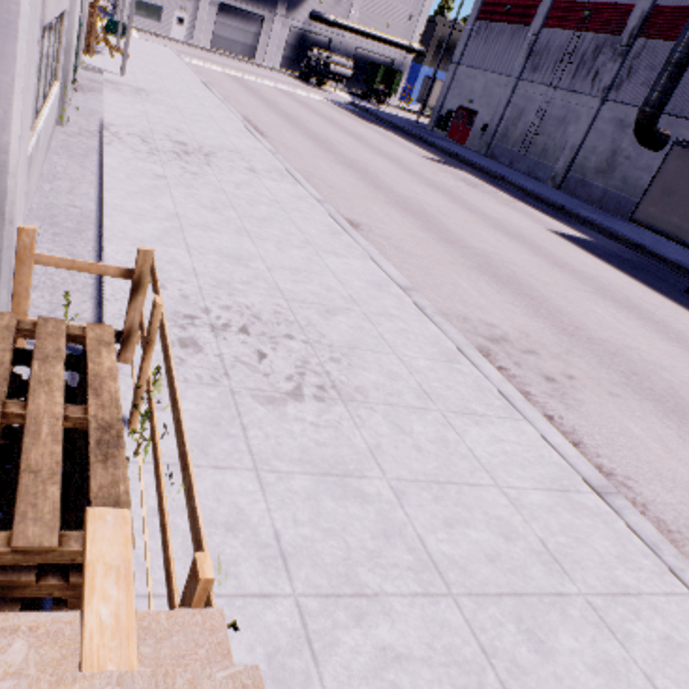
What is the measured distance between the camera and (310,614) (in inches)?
152

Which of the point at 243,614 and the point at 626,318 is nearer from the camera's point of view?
the point at 243,614

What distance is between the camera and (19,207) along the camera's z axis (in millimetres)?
4703

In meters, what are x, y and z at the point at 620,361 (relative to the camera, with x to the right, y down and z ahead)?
(4.98, 0.34, 11.96)

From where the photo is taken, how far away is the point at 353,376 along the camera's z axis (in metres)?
7.10

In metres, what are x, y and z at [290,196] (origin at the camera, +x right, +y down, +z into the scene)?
(-1.37, -3.48, 14.24)

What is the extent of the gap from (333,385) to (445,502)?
1850 millimetres

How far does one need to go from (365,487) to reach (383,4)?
7376cm

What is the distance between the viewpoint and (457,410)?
23.8ft

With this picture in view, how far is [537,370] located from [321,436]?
542 centimetres

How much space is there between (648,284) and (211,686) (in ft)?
68.7

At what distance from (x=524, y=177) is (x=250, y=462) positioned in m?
35.5

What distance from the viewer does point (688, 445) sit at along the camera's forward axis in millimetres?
9375

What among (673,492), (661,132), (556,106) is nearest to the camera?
(673,492)

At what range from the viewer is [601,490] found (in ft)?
21.9

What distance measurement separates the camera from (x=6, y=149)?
13.2 ft

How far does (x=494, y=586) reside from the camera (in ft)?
15.6

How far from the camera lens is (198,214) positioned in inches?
420

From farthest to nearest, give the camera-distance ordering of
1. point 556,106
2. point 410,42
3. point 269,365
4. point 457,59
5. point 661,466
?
1. point 410,42
2. point 457,59
3. point 556,106
4. point 661,466
5. point 269,365

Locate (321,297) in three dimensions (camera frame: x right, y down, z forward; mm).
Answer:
(-395, -688, 9035)

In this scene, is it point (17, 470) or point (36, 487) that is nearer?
point (36, 487)

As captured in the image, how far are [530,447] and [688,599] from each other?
79.3 inches

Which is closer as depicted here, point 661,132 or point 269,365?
point 269,365
